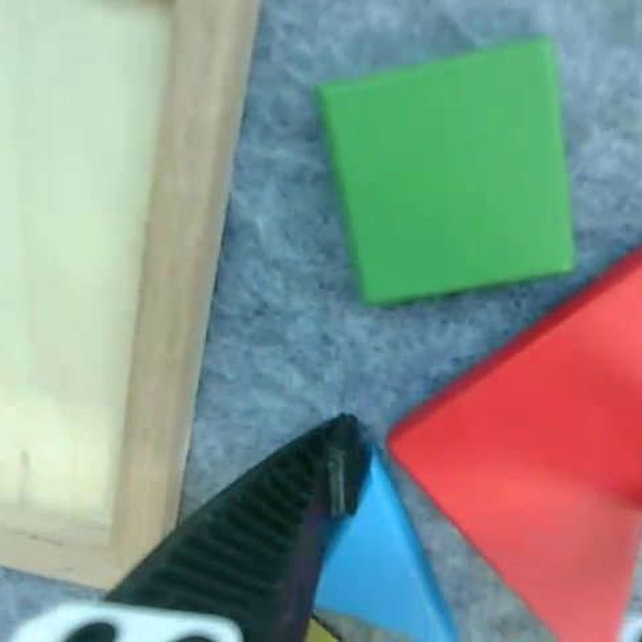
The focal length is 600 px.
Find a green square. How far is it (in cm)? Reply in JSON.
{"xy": [447, 167], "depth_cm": 9.1}
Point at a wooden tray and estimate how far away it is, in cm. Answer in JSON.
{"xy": [206, 228], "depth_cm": 9.6}
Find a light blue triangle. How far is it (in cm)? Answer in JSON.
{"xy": [373, 562], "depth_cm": 11.4}
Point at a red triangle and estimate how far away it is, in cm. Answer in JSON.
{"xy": [567, 428], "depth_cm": 10.4}
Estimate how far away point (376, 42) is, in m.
0.10
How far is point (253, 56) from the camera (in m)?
0.10
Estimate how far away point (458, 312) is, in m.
0.11
